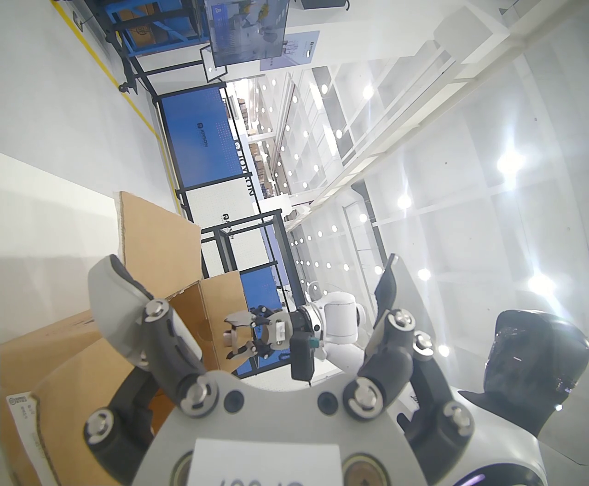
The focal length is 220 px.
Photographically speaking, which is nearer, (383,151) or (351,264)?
(383,151)

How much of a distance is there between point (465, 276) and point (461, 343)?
1.366 metres

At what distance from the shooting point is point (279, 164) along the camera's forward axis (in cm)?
618.6

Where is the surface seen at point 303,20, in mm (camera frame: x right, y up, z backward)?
(264, 2774, -2527)

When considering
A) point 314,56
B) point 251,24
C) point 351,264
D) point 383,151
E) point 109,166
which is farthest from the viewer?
point 351,264

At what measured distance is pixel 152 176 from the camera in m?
2.443

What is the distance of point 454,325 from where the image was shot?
168.93 inches

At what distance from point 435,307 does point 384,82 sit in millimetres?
4800

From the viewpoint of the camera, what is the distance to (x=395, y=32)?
2.889 meters

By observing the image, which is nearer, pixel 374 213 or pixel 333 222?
pixel 374 213

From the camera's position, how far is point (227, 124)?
3180 mm

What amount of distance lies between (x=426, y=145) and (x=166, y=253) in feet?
17.641

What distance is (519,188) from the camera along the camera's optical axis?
10.237 feet

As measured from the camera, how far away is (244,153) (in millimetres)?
3188

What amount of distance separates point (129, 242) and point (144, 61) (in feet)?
12.031

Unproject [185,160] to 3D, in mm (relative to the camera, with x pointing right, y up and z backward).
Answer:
(-1361, 1216, -3077)

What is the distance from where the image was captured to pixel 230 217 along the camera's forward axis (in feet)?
10.257

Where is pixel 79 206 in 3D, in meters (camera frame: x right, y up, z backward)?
(-0.370, 0.074, -0.385)

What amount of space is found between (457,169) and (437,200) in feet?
2.123

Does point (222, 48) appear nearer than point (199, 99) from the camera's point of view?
Yes

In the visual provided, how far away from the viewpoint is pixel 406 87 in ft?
13.587

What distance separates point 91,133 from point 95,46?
3.448ft

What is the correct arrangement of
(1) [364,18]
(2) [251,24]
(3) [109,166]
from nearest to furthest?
(3) [109,166] < (2) [251,24] < (1) [364,18]
